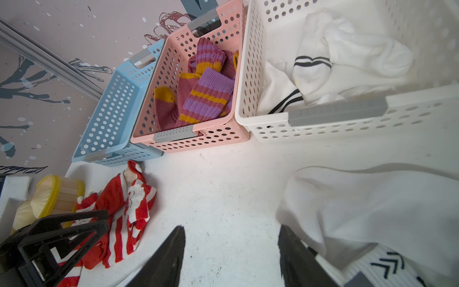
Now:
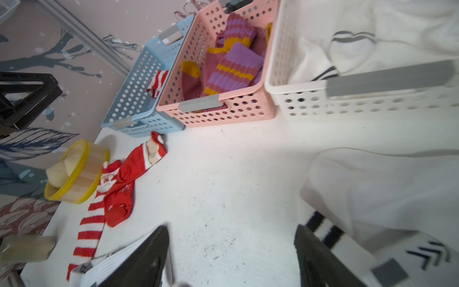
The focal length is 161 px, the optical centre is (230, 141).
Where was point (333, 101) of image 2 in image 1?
[298, 127]
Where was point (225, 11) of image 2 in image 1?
[195, 34]
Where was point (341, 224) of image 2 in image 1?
[314, 244]
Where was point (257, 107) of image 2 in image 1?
[231, 133]
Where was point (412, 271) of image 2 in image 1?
[376, 281]
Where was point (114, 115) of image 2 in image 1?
[86, 146]
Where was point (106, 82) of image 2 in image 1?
[75, 107]
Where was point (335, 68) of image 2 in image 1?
[299, 91]
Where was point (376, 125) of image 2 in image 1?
[338, 143]
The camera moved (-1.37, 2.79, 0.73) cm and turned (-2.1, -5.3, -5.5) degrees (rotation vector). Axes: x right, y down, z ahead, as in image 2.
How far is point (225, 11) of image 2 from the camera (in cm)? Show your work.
Same point in image 1: (195, 34)
Lens distortion: small, but non-square pixels can throw off triangulation
Estimated depth ~ 39.5 cm
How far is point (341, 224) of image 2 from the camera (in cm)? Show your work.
Same point in image 1: (314, 244)
Lens distortion: small, but non-square pixels can throw off triangulation
Estimated depth ~ 15.8 cm
